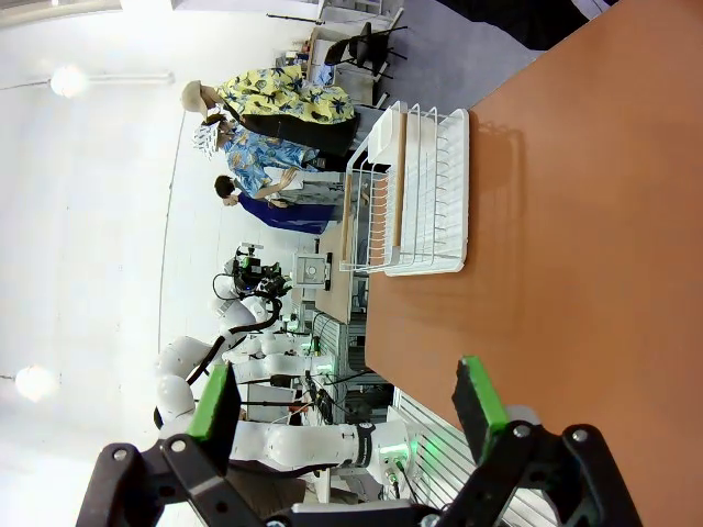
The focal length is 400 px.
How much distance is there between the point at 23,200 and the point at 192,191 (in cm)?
222.7

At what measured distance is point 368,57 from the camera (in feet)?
12.02

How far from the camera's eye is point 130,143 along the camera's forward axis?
4177mm

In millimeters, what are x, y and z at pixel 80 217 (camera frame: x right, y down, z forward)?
(-3211, -620, 3909)

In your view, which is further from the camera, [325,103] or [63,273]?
[63,273]

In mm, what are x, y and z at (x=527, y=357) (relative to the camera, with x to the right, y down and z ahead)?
(248, 123, 514)

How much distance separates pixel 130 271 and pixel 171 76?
2546 millimetres

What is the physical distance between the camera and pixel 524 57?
1795 millimetres

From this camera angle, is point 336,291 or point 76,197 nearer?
point 336,291

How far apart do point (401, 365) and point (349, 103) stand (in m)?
1.51

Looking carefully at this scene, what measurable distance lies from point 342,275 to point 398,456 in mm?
1369

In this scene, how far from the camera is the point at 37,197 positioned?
3.62 m

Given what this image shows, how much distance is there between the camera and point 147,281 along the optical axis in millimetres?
4301

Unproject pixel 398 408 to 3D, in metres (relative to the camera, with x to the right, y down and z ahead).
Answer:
(0.146, 0.437, 1.194)

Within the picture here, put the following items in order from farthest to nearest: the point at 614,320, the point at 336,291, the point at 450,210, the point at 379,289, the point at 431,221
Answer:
1. the point at 336,291
2. the point at 379,289
3. the point at 431,221
4. the point at 450,210
5. the point at 614,320

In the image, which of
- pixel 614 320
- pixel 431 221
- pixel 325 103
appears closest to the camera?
pixel 614 320

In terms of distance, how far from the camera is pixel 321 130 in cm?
203.7

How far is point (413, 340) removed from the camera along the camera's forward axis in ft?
2.95

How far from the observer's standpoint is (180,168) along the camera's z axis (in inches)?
177.63

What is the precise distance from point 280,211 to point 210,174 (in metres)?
1.08

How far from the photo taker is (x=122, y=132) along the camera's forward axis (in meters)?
4.12

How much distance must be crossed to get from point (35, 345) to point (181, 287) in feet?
6.65
